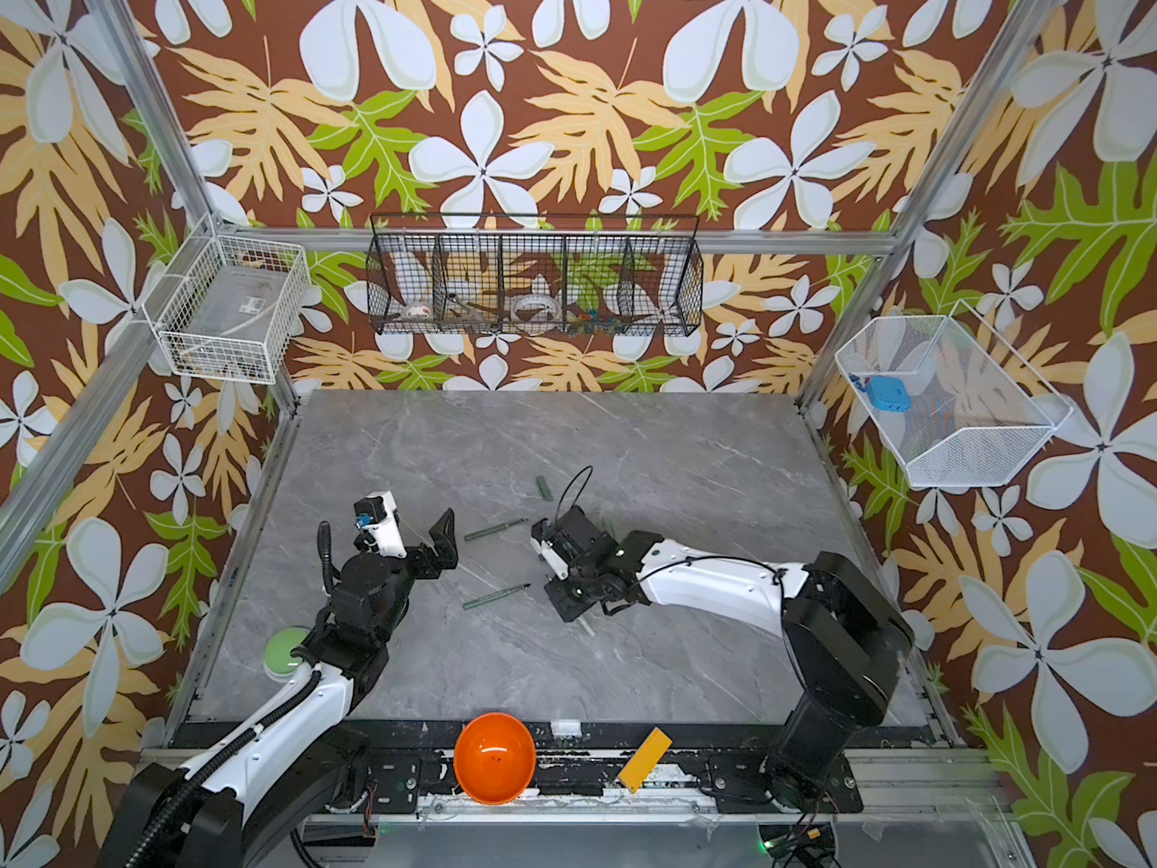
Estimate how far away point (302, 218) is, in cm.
93.4
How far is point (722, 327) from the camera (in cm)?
112.0
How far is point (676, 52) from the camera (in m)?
0.741
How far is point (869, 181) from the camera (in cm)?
88.6
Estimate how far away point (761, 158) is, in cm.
85.7
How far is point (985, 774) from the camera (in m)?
0.781
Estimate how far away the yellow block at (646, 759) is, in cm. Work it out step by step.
Physical size ≈ 9.0 cm
Edges: (626, 784), (667, 734)
Size in the image = √((667 - 626)² + (784 - 734)²) = 65 px
Focal length ≈ 540 px
Depth = focal length × physical size / size in the image = 540 × 9.0 / 65 = 74.8 cm
